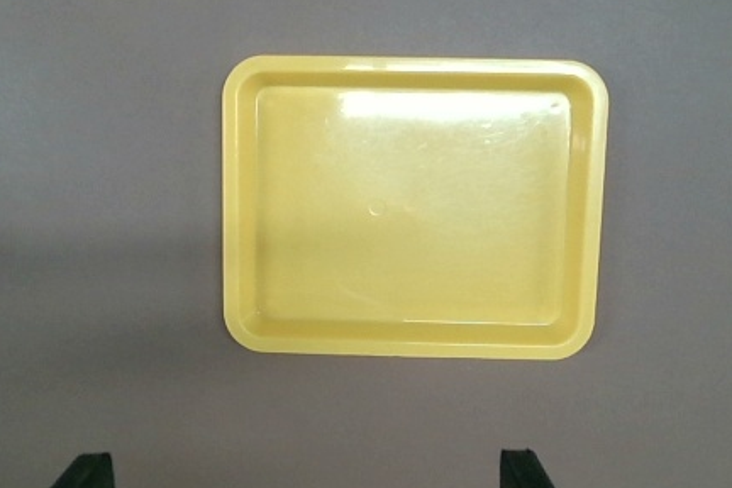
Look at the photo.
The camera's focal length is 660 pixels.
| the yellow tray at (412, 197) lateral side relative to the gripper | Right |
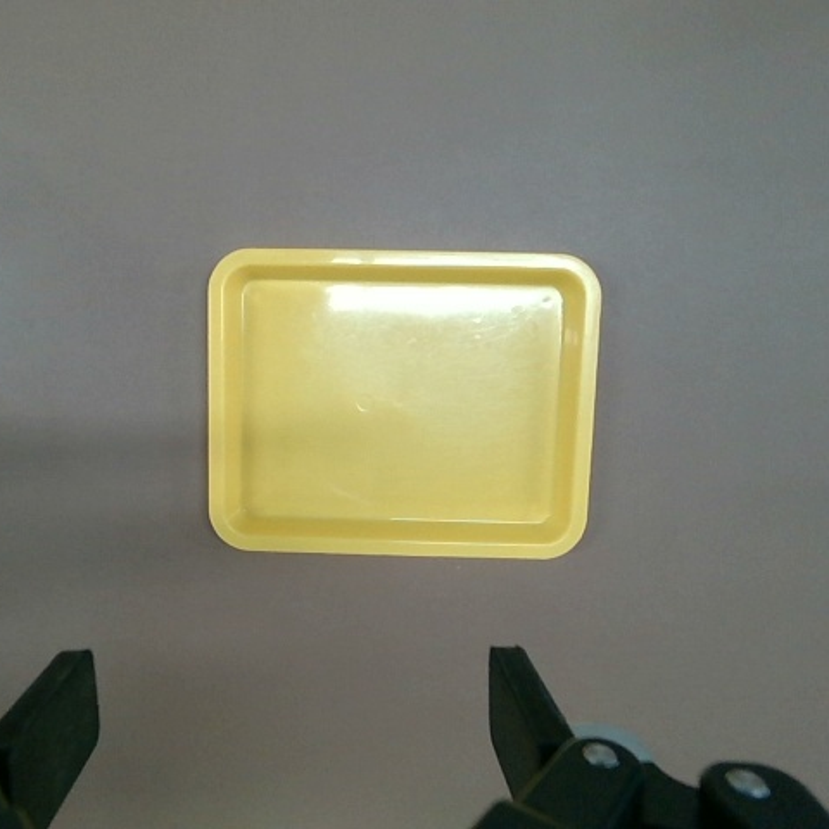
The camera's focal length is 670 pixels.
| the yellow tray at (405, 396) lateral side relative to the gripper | Right |
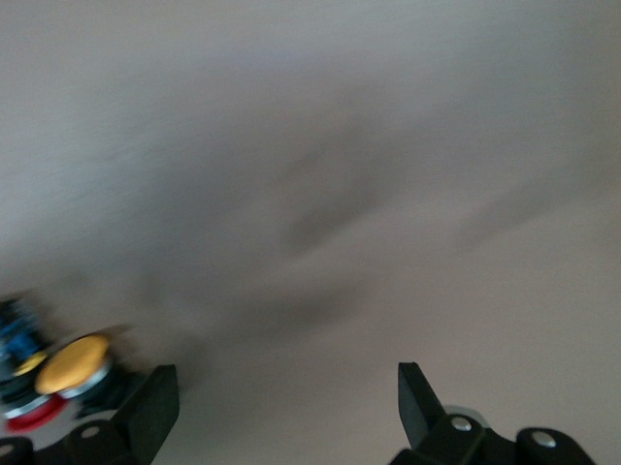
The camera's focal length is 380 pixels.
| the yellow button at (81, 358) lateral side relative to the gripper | Left |
